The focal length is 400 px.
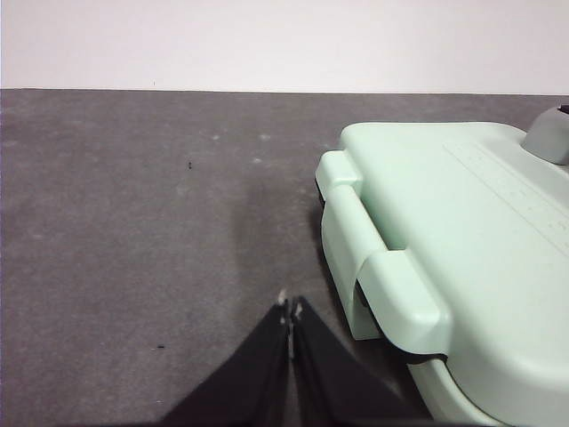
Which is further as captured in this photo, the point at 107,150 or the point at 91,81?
the point at 91,81

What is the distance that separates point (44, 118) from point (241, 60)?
0.971 ft

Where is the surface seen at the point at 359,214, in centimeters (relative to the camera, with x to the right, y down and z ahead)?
(4.2, 0.1, 24.9)

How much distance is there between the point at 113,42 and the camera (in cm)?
59.9

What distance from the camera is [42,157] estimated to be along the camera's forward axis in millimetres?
434

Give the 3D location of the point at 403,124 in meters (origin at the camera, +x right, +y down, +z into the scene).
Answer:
(0.094, -0.075, 0.339)

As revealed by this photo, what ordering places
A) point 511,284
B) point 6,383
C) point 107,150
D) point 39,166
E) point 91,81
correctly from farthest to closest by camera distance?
point 91,81, point 107,150, point 39,166, point 6,383, point 511,284

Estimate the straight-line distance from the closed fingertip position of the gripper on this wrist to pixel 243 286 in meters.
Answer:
0.174

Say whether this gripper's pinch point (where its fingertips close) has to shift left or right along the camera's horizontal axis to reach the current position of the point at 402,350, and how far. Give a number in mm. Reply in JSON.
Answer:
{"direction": "right", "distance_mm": 50}

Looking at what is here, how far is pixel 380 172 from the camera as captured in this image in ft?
0.895

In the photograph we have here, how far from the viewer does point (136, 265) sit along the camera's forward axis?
0.993 ft

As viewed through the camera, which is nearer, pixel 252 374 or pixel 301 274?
pixel 252 374

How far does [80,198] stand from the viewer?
0.372 m

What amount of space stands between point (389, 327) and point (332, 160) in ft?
0.473

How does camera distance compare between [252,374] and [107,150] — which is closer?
[252,374]

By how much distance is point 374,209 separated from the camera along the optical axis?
260mm

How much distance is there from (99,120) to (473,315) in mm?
512

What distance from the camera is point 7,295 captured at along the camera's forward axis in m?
0.270

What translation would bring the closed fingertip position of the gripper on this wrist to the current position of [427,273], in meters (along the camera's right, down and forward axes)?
(0.065, -0.001, 0.073)

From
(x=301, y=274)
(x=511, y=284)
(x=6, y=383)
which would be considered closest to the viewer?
(x=511, y=284)

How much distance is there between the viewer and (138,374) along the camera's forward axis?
22.8 centimetres

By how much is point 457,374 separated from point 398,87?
0.633 metres

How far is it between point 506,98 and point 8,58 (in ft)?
2.695

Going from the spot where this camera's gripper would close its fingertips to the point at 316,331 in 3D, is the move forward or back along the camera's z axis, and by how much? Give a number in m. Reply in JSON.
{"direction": "back", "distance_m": 0.027}

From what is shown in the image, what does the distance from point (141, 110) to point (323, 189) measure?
0.384m

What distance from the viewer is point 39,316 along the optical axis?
257 mm

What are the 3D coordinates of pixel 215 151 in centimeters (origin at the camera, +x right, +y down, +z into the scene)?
(-8.9, -7.4, 47.7)
